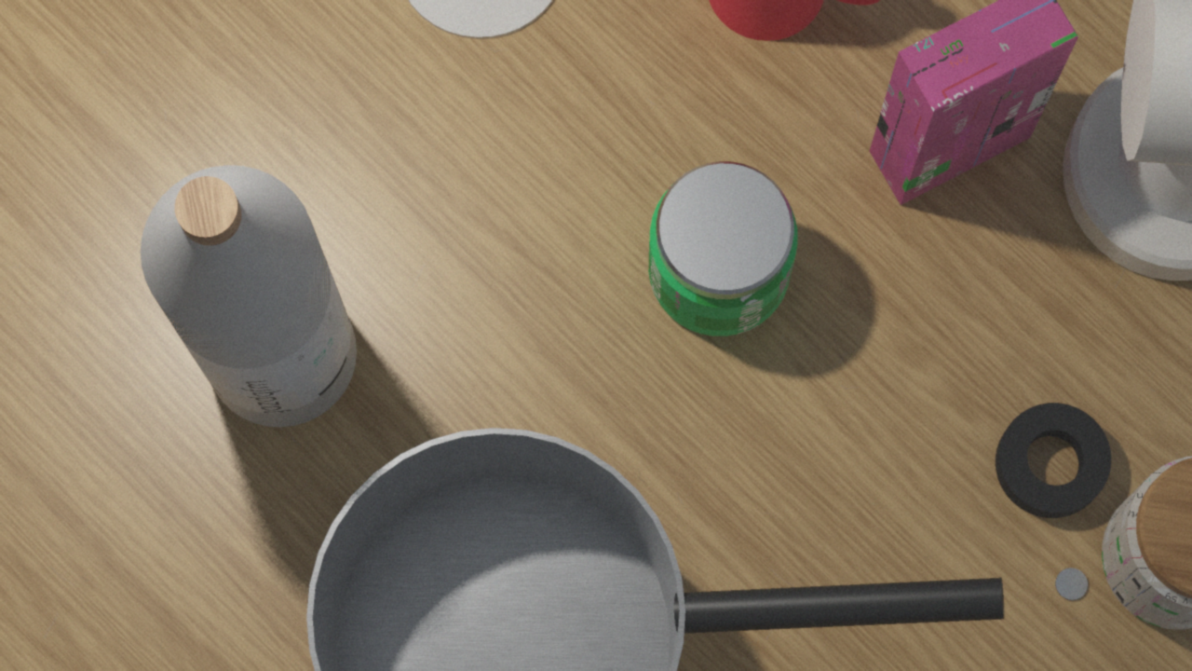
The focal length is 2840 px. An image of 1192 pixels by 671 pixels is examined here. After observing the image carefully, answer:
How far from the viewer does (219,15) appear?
5.577 feet

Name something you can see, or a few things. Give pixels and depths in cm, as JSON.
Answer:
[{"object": "coin", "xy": [1071, 583], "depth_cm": 161.6}, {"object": "bottle", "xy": [250, 294], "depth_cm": 139.8}]

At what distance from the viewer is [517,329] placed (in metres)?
1.655

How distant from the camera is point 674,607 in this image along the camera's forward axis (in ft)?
4.930

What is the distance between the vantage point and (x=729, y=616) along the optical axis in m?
1.497

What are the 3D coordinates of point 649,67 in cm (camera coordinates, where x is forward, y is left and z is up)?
(169.1, -3.2, 15.9)

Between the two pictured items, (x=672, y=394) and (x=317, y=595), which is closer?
(x=317, y=595)

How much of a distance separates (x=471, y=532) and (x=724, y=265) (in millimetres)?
215

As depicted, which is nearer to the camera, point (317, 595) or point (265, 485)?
point (317, 595)

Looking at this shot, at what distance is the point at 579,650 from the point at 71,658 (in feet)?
0.947

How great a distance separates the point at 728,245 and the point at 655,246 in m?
0.044

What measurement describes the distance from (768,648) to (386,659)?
21.6 cm

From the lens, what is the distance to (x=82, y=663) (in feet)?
5.288

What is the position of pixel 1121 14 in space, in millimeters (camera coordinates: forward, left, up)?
(1696, -314, 191)

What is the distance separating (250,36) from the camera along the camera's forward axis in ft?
5.567

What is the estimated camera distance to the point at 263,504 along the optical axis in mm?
1632

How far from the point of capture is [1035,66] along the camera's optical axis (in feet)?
4.973
